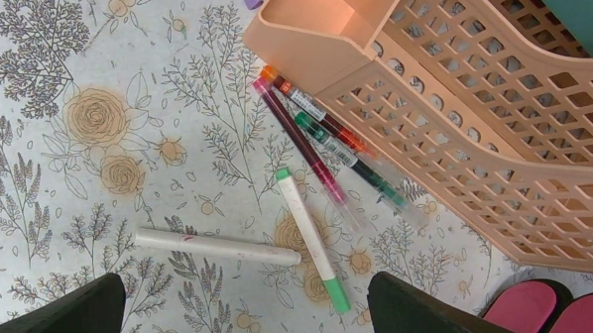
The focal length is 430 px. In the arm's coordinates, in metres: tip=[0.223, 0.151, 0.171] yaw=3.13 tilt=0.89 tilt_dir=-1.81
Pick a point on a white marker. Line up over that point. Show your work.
White marker: pixel (183, 243)
Where the gripper would land: (187, 251)
Offset right in the picture ~ -0.002 m
Offset up in the picture ~ 0.007 m
Picture right, in the arm's axes = (cos(yaw), sin(yaw)) = (cos(3.13), sin(3.13)) = (-1.000, 0.012)
Picture up, in the arm's axes = (-sin(yaw), cos(yaw)) = (-0.012, -1.000)
Move = offset right * picture right + offset up * picture up = -0.002 * (-1.000, 0.012) + 0.007 * (-0.012, -1.000) = (0.002, -0.007) m
Goal = tip + move = (0.223, 0.151) + (0.002, -0.007) = (0.225, 0.144) m
Distance to move = sqrt(0.002**2 + (-0.007)**2) = 0.007 m
Lined up before the move (within 0.02 m)? 0.007 < 0.02, so yes
